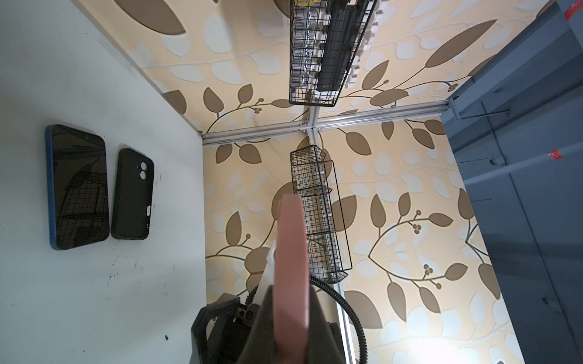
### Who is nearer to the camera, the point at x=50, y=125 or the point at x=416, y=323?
The point at x=50, y=125.

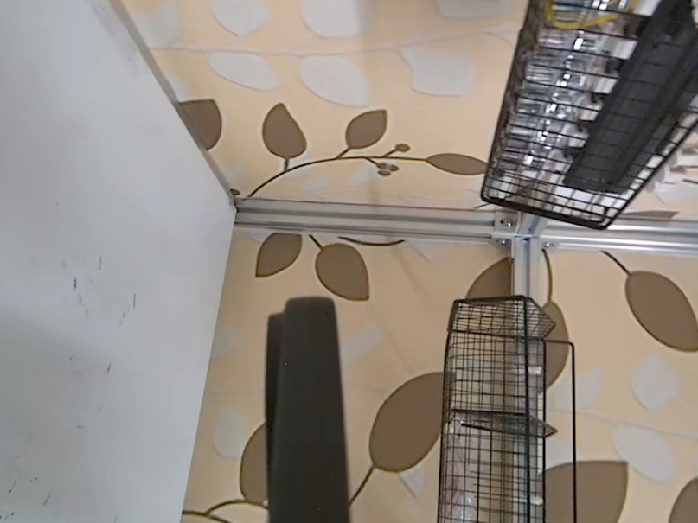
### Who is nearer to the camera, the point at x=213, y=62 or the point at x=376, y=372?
The point at x=213, y=62.

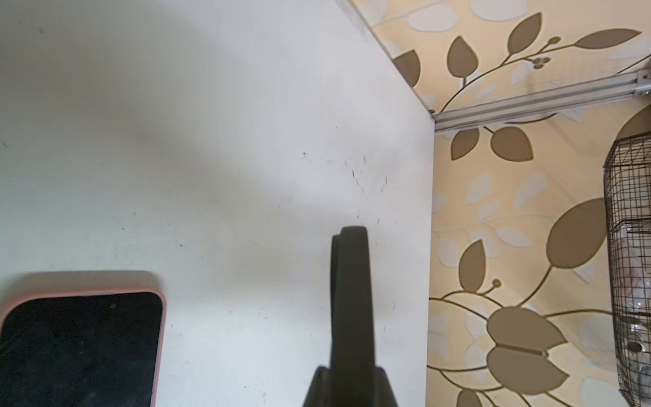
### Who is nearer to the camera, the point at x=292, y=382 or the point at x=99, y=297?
The point at x=99, y=297.

